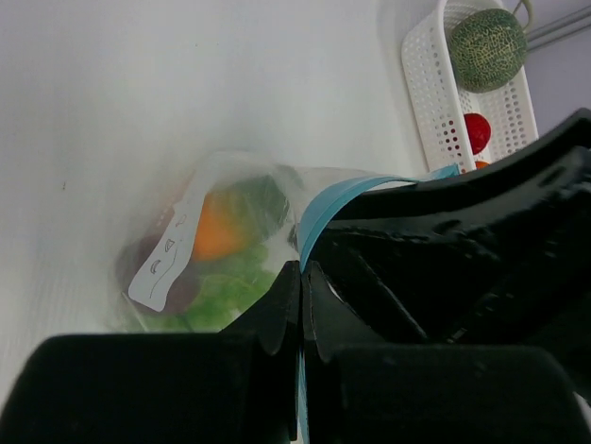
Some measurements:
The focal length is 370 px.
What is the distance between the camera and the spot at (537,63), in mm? 758 mm
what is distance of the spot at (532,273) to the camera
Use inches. 3.9 in
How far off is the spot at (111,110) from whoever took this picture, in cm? 31.6 cm
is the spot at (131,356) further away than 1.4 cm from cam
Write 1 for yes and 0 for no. 1
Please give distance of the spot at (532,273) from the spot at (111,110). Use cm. 33.0 cm
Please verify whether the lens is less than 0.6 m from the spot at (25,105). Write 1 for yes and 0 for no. 1
